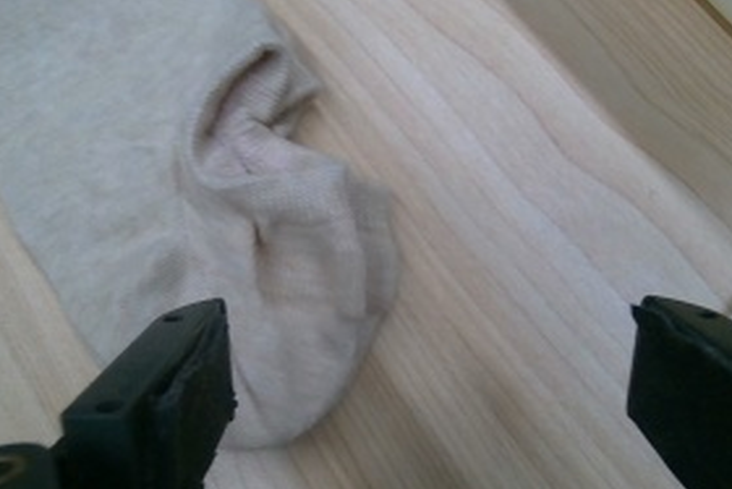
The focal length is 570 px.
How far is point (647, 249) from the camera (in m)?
0.141
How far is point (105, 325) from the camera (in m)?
0.142
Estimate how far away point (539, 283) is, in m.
0.140
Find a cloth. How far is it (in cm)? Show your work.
Position in the image: (126, 84)
Opposite edges: (30, 249), (313, 76)
Span in pixels = √((313 − 30)² + (249 − 76)²) = 332 px
Physical span ≈ 8.8 cm
Distance = focal length × physical span ÷ span in pixels = 570 × 8.8 ÷ 332 = 15.1 cm
